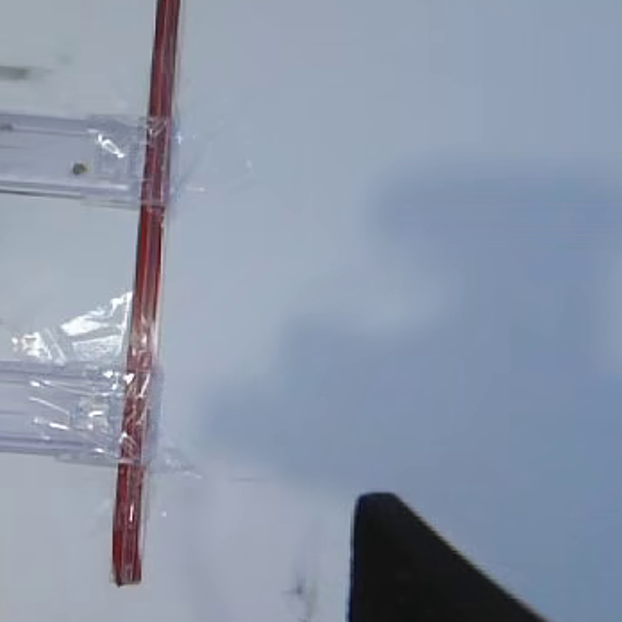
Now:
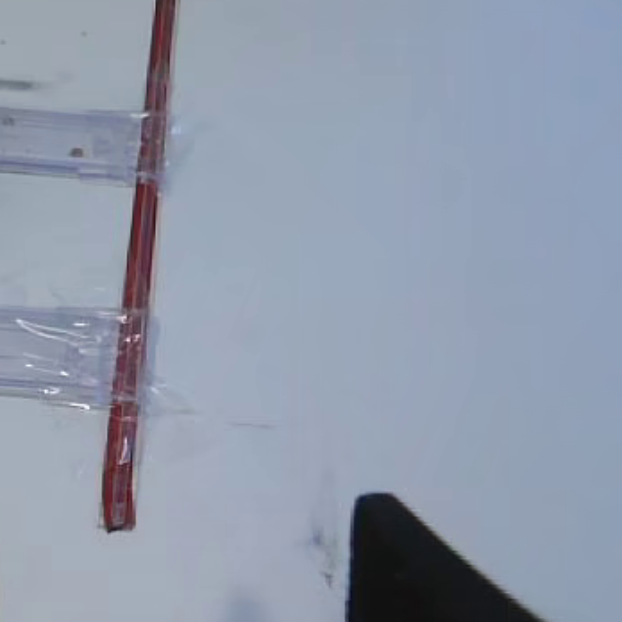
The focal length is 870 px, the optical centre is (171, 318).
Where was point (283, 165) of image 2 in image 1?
[293, 176]
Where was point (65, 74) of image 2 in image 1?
[63, 55]
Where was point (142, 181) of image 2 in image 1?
[147, 208]
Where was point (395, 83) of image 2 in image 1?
[423, 58]
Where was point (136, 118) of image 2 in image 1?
[140, 125]
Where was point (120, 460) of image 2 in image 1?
[128, 519]
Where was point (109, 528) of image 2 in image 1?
[118, 582]
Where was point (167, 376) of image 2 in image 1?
[171, 432]
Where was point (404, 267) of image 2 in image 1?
[405, 303]
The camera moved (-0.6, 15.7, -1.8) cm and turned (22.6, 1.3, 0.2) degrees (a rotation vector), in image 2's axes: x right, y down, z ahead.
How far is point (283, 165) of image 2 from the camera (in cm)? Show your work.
In image 1: (293, 176)
Lens distortion: small
Corrected for the turn = (293, 176) rotated by (-22.6, -1.3, -0.2) degrees = (274, 524)
Shift in y = 524 − 165 = 359 px
Pixels from centre = 524 − 318 = 206 px
Depth = (focal length × move down − pixels from centre × move ahead) / shift = (870 × 15.7 − 206 × (-1.8)) / 359 = (13659 − (-370.8)) / 359 = 14029.8 / 359 = 39.1 cm
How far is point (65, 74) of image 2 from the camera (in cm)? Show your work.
In image 1: (63, 55)
Lens distortion: small
Corrected for the turn = (63, 55) rotated by (-22.6, -1.3, -0.2) degrees = (47, 406)
Shift in y = 406 − 74 = 332 px
Pixels from centre = 406 − 318 = 88 px
Depth = (focal length × move down − pixels from centre × move ahead) / shift = (870 × 15.7 − 88 × (-1.8)) / 332 = (13659 − (-158.4)) / 332 = 13817.4 / 332 = 41.6 cm
